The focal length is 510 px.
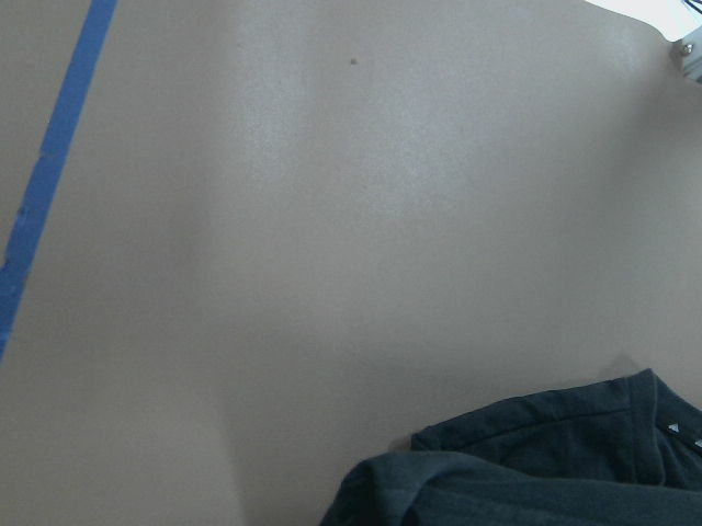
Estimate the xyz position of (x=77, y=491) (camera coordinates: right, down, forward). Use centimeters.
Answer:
(-10.0, 8.3, 18.6)

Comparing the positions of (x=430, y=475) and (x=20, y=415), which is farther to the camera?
(x=430, y=475)

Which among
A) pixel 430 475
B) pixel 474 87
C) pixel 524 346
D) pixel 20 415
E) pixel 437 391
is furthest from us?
pixel 474 87

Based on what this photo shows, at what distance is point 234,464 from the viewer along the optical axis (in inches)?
8.17

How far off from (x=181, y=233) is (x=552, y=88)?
9.74 inches

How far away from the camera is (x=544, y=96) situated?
0.320 m

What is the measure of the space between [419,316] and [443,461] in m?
0.069

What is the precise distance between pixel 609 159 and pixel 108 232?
0.975ft

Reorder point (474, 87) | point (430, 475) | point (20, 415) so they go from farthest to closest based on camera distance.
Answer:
point (474, 87)
point (430, 475)
point (20, 415)

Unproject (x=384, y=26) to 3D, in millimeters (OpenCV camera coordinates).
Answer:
(18, -135, 287)

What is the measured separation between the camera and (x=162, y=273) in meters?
0.214

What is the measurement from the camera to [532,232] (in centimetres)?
29.2

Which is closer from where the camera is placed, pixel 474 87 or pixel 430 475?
pixel 430 475

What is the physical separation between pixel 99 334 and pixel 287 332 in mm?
76

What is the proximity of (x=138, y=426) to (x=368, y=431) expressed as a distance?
3.80 inches

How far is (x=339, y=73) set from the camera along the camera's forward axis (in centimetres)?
26.9

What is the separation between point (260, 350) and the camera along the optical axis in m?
0.222

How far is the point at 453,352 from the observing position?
25.6 centimetres

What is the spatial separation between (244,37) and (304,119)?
1.97 inches

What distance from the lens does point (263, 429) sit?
215mm

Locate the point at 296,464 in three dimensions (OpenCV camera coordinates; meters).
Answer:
(-0.023, 0.084, 0.216)

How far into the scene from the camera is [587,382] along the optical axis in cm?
28.2

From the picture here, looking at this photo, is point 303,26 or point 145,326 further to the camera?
point 303,26
